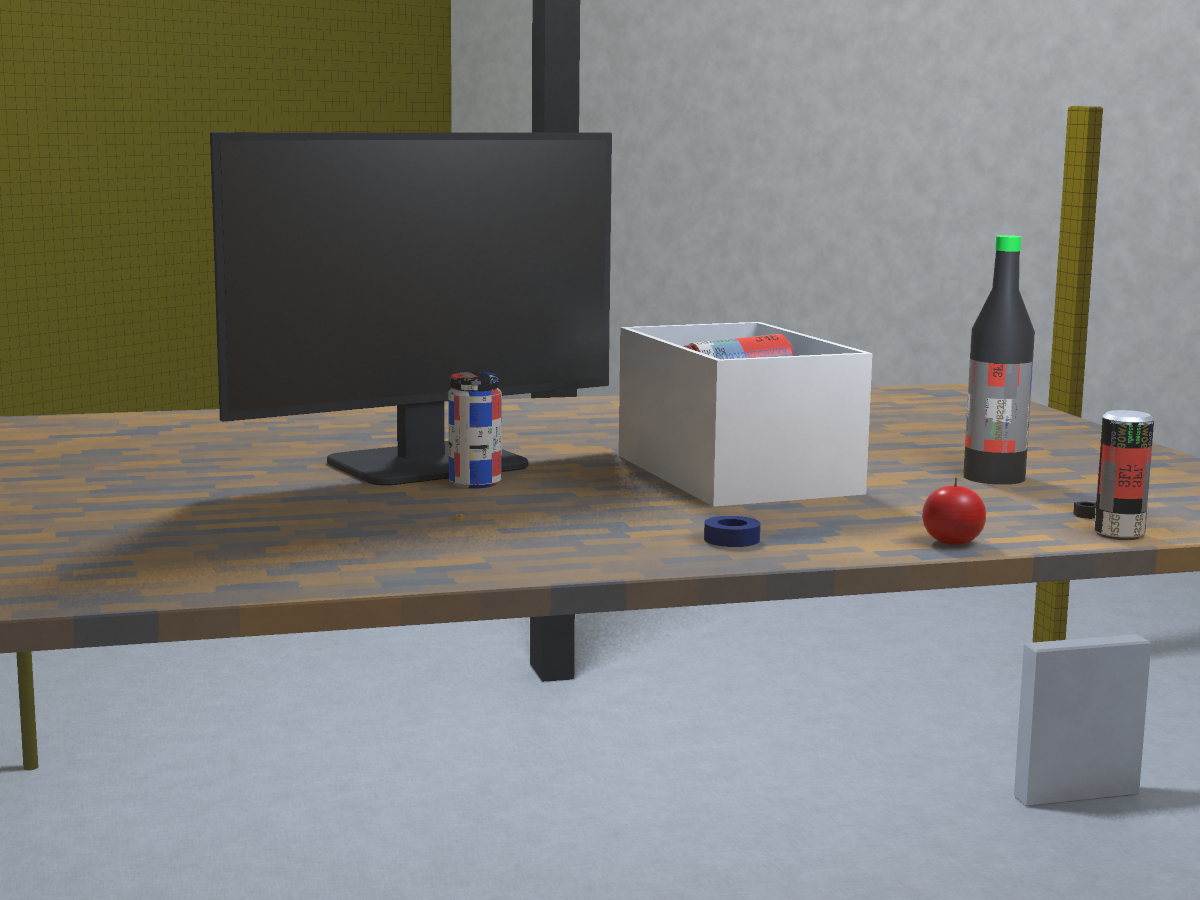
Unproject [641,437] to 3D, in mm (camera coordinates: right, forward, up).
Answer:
(53, 2134, 16)

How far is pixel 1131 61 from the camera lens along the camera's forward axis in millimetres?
5099

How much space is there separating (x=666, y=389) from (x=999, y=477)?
1.393 ft

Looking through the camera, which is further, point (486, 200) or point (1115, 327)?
point (1115, 327)

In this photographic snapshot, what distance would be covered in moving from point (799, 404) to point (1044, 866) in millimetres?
1362

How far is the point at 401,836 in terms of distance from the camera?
3.020 m

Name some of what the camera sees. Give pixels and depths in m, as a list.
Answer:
- monitor (407, 276): 2.076 m
- can (1124, 474): 1.792 m

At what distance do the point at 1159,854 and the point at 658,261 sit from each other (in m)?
3.626

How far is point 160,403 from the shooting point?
5.705m

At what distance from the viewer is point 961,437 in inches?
93.02

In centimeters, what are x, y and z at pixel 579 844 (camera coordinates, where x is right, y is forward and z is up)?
(-3.7, 299.6, -70.3)

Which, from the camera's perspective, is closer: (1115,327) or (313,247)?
(313,247)

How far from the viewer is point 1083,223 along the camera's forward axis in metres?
3.746

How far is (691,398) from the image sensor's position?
1.979m

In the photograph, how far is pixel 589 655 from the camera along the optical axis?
13.195 feet

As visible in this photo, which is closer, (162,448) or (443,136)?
(443,136)

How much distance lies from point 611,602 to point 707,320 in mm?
4571

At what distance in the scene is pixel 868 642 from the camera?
414.4 cm
